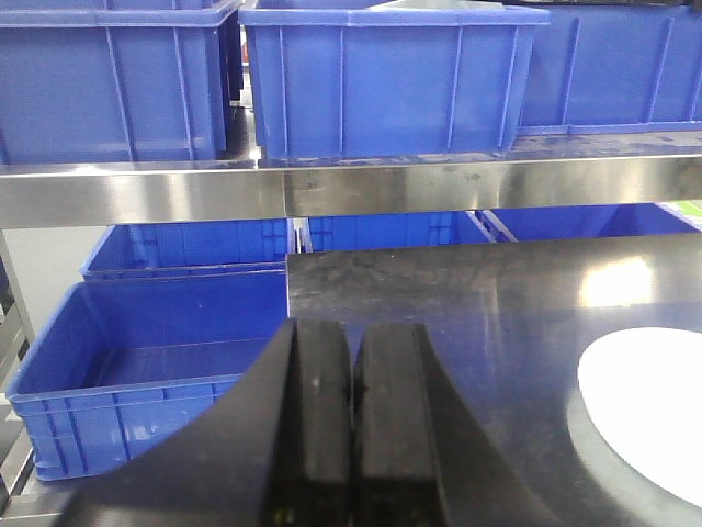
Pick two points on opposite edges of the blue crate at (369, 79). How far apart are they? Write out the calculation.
Physical span ≈ 32.0 cm
Edges: (251, 79), (525, 79)
Span in the image = 525 - 251 = 274 px
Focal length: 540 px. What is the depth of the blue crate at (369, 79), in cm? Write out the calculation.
Distance from the camera = focal length × physical span / span in the image = 540 × 32.0 / 274 = 63.1 cm
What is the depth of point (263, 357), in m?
0.100
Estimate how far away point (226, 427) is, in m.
0.077
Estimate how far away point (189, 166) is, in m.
0.593
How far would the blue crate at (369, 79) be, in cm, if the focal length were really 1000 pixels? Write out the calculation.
Distance from the camera = focal length × physical span / span in the image = 1000 × 32.0 / 274 = 116.8 cm
